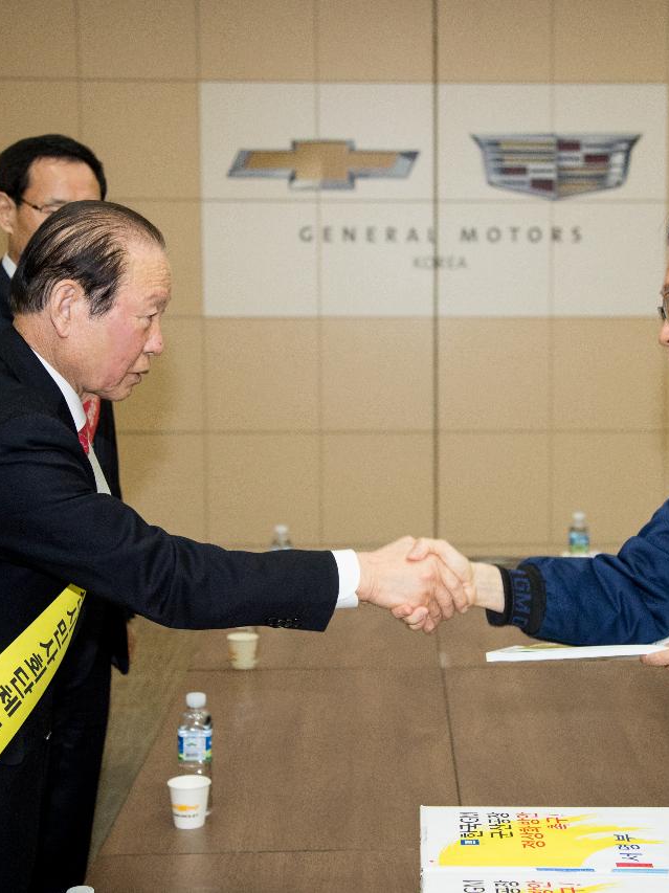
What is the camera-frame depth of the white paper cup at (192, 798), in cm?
195.2
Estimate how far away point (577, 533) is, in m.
4.14
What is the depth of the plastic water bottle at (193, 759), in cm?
221.9
